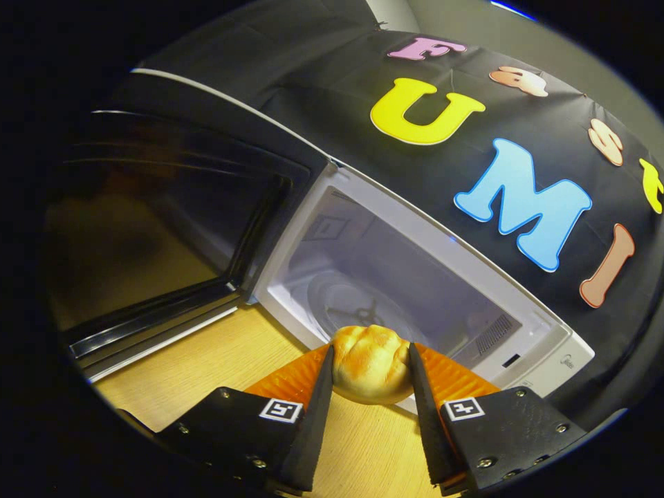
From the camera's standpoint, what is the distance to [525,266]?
369mm

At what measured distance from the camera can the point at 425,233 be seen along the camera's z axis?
0.18m

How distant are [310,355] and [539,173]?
0.62m

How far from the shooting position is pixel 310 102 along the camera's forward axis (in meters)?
0.61

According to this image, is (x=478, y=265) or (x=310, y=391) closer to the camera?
(x=310, y=391)

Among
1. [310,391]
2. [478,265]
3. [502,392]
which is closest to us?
[502,392]

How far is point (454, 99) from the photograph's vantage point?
436 millimetres

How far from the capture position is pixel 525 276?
1.209 feet

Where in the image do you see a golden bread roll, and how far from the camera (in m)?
(369,363), 0.114 m

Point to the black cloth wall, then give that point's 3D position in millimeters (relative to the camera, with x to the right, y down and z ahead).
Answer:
(353, 159), at (49, -274, 559)

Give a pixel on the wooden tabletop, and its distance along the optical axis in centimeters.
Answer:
[228, 353], 23.6 centimeters

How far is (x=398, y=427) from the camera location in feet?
0.66

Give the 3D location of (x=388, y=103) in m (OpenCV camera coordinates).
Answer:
(0.136, -0.487, 0.513)

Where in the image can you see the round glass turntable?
(339, 304)

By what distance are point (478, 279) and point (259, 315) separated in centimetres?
30.2

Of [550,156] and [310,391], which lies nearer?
[310,391]

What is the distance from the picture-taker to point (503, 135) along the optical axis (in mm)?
384

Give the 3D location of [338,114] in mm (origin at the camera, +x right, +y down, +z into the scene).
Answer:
(-2, -465, 573)

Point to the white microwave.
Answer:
[550, 349]

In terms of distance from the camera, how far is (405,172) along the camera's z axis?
50.1cm

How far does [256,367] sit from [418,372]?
0.728 feet

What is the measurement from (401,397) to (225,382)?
200 millimetres

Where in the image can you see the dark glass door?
(160, 228)
